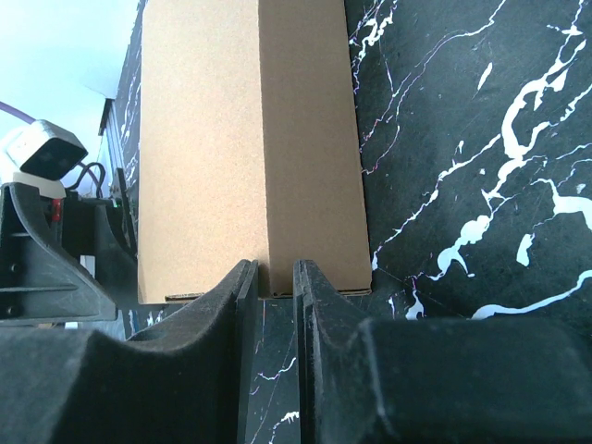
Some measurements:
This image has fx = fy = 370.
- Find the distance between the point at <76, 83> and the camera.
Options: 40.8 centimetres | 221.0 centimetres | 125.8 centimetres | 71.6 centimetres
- 71.6 centimetres
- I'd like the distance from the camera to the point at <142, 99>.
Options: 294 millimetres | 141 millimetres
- 294 millimetres
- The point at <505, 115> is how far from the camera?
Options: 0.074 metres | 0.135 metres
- 0.135 metres
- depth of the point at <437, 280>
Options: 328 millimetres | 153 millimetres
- 153 millimetres
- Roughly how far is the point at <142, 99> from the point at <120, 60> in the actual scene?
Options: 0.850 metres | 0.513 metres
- 0.513 metres
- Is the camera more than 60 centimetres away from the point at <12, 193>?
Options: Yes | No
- No
